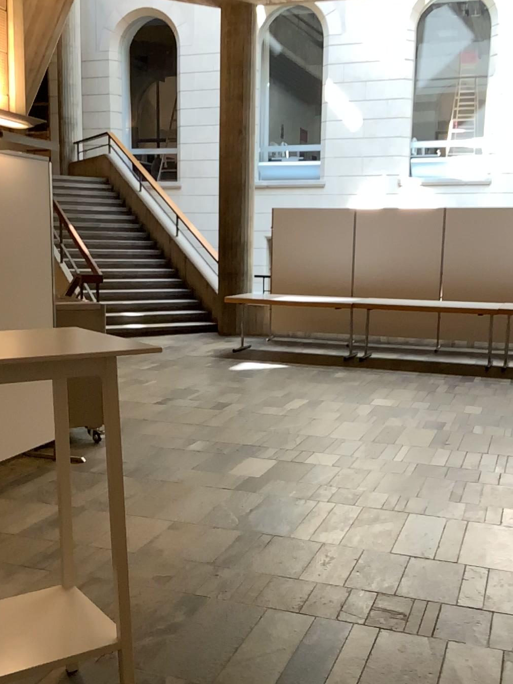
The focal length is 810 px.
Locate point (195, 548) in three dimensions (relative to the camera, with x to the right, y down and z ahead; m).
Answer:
(-0.29, 0.99, 3.86)

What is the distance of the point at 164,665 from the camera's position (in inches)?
111

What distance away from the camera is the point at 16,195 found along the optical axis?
487 cm

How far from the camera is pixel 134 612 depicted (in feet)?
10.5

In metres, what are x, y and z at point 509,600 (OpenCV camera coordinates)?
(1.05, 1.07, 3.35)

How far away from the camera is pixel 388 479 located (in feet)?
16.1

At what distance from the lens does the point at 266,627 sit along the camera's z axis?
311 centimetres

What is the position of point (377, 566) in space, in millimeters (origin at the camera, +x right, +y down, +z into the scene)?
(552, 1029, 3691)

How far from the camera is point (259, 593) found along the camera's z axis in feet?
11.2

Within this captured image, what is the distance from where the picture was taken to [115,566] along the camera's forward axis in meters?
2.60

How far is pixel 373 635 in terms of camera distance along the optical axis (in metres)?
3.05

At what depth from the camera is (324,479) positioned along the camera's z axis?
4879 mm
